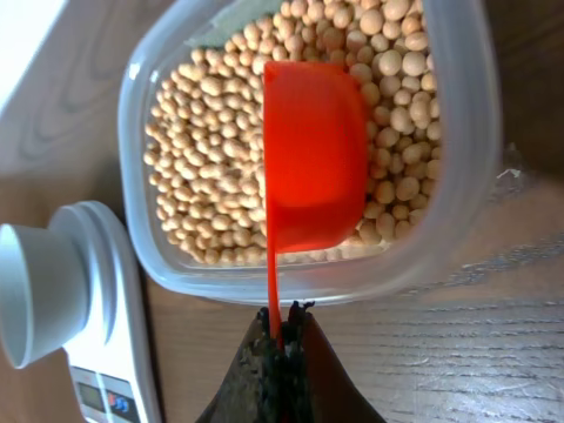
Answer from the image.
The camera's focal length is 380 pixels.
How much more depth does the spot at (427, 105) have than the spot at (456, 240)? Answer in m. Digits only.
0.021
Next: the spot at (274, 385) or the spot at (351, 274), which is closer to the camera?
spot at (274, 385)
In this image, is the spot at (51, 342) over 0.43 metres away from the camera? (yes/no)
no
